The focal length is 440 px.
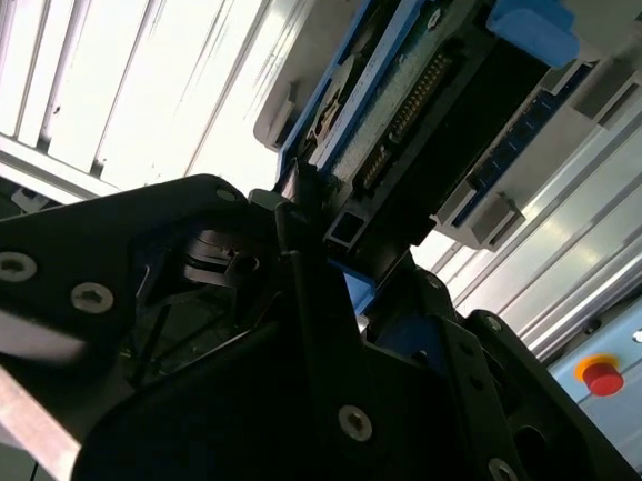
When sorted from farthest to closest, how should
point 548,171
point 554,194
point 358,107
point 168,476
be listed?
1. point 554,194
2. point 548,171
3. point 358,107
4. point 168,476

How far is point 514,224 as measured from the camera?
0.324 m

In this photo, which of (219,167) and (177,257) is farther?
(219,167)

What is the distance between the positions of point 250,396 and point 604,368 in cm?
42.1

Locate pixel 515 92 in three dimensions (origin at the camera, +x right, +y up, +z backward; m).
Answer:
(0.043, 0.032, -0.096)

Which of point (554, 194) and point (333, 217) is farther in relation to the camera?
point (554, 194)

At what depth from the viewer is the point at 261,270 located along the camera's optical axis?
0.359 ft

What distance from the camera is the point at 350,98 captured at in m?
0.143

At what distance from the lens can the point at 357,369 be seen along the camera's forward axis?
75 millimetres

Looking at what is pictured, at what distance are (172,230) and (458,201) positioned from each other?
0.843 ft

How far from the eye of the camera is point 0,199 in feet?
4.114

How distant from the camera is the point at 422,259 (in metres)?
0.378

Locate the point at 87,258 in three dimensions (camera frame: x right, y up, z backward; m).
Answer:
(-0.039, -0.003, -0.073)

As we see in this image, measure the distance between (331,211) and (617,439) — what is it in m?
0.512

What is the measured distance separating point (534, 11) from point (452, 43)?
0.017 m

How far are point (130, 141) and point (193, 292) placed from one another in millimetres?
255

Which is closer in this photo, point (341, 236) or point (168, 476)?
point (168, 476)

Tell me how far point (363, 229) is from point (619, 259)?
0.360 meters

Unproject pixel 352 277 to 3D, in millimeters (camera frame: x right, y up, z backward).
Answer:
(8, -10, -119)

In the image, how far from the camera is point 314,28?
0.270m

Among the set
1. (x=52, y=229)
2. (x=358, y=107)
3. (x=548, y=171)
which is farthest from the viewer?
(x=548, y=171)

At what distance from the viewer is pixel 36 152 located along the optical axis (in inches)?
12.51

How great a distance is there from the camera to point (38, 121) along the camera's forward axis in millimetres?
308
